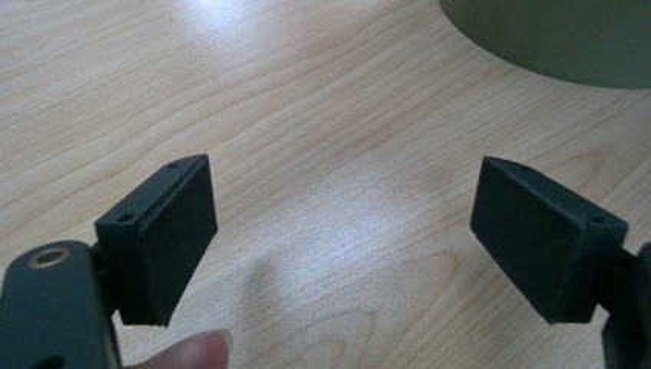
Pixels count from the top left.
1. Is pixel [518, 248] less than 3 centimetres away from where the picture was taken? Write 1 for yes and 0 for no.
0
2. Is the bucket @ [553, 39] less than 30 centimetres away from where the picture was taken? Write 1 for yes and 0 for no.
1
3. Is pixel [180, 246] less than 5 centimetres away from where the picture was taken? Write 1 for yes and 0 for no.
0
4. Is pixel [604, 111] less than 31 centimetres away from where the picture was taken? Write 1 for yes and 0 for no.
1
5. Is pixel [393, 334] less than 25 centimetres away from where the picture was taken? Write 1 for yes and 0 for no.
1
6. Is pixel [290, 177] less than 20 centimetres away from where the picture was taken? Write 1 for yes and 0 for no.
1
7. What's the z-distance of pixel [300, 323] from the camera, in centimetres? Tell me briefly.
The range from the camera to pixel [300, 323] is 11.3 centimetres.
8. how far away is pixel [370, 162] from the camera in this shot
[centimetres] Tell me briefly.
Pixel [370, 162] sits 14.4 centimetres from the camera.
